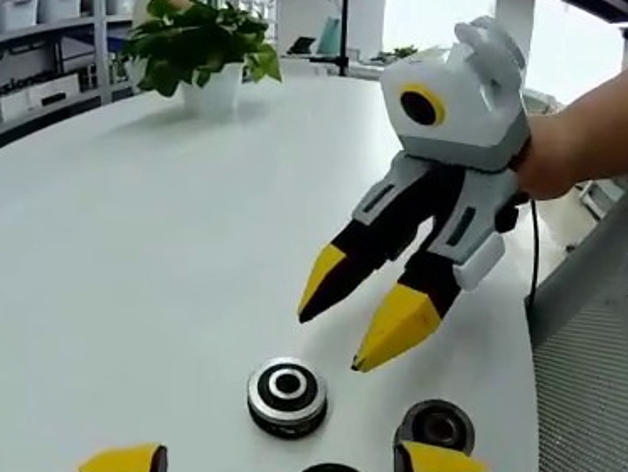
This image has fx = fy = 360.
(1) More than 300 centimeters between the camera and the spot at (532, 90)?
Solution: Yes.
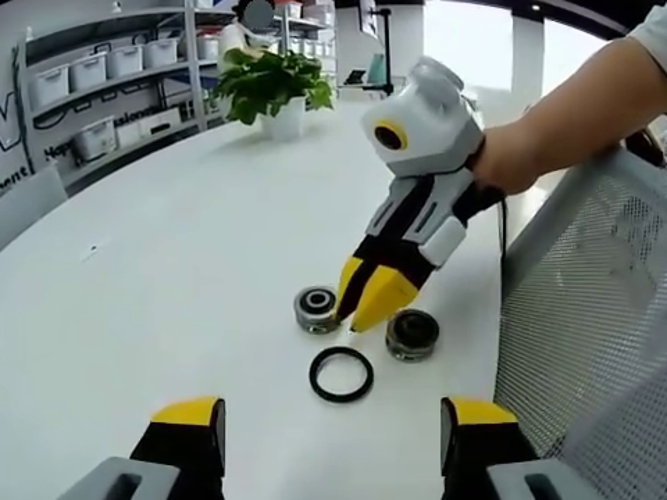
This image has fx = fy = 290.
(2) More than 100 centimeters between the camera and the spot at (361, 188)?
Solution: No.
